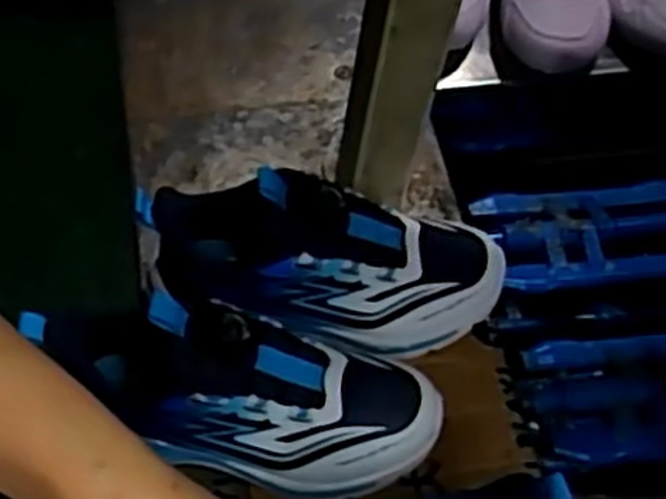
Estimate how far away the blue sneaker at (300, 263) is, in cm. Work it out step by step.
Opposite edges: (138, 199), (499, 300)
True size across the line of sight ≈ 23.1 cm
Apparent size = √((499 - 138)² + (300 - 199)²) = 375 px
Focal length ≈ 940 px
Depth = focal length × true size / apparent size = 940 × 23.1 / 375 = 57.9 cm
